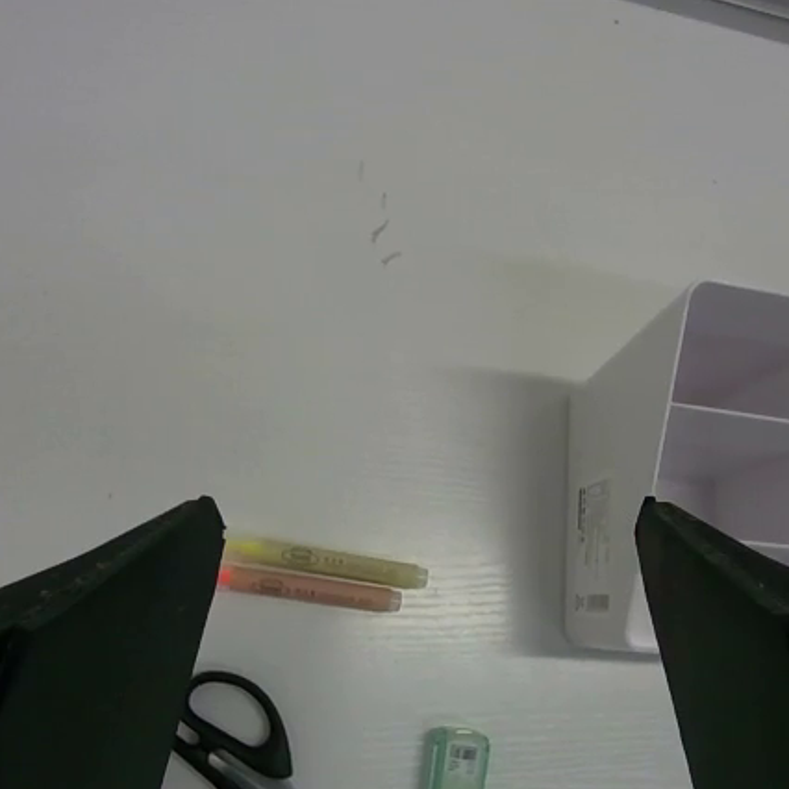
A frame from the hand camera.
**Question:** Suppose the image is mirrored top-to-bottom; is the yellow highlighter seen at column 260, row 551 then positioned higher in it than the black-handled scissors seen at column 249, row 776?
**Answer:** no

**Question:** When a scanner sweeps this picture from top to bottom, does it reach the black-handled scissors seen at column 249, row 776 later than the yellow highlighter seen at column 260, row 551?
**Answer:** yes

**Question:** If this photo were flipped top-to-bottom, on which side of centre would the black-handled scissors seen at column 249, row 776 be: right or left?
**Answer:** left

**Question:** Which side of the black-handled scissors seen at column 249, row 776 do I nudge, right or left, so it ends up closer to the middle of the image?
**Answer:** left

